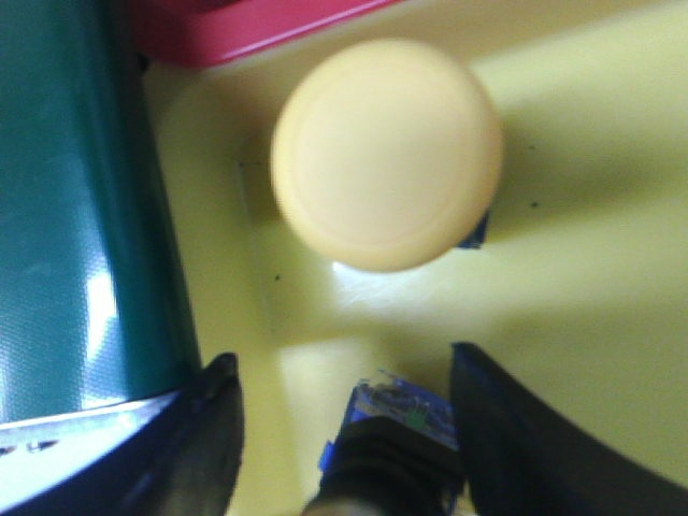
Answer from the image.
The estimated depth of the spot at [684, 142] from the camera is 14 cm.
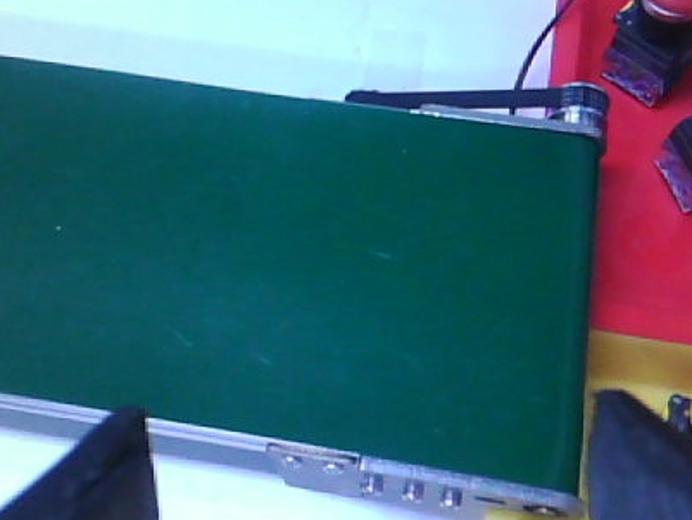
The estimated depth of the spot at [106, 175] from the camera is 35 cm.
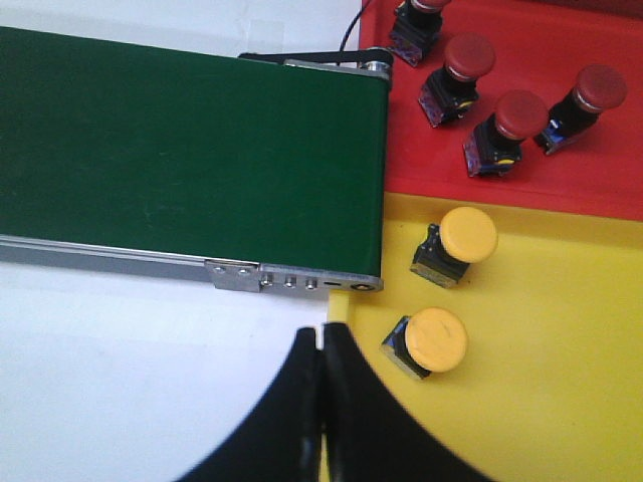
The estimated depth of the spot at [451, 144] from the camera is 43 cm.
